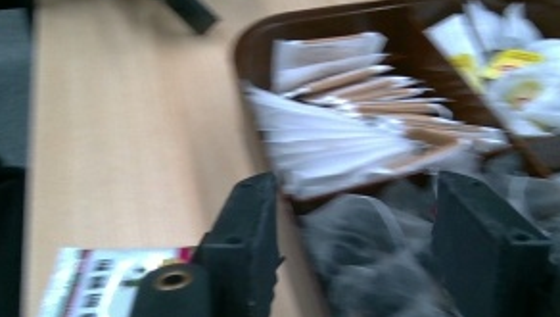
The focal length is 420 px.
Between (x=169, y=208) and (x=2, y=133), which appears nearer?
(x=169, y=208)

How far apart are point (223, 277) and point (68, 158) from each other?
0.233m

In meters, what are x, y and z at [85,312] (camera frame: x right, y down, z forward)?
(-0.093, 0.074, 0.206)

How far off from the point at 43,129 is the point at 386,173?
0.739ft

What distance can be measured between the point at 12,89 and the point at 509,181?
4.706 feet

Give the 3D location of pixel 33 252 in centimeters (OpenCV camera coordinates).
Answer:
(-12.8, 4.9, 22.9)

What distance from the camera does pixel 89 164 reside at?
0.873 feet

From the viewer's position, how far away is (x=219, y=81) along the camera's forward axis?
1.023 ft

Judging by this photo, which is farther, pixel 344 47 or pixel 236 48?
pixel 344 47

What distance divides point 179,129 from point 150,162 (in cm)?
3.0

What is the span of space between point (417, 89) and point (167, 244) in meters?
0.170

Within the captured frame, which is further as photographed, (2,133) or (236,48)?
(2,133)

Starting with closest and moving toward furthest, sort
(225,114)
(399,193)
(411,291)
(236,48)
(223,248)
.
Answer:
(223,248) → (411,291) → (399,193) → (236,48) → (225,114)

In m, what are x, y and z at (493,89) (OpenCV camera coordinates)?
(0.123, -0.040, 0.230)

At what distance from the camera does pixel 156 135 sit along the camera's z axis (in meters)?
0.279

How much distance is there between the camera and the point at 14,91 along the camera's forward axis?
4.234 feet

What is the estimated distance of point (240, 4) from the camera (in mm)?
380

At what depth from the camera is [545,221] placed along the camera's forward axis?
0.165 metres

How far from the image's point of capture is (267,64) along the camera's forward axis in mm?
258

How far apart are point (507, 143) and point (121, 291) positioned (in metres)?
0.206

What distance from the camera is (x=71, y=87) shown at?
312 mm

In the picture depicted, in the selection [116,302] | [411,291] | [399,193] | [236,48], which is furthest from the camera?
[236,48]

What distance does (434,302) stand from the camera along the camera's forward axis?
147mm
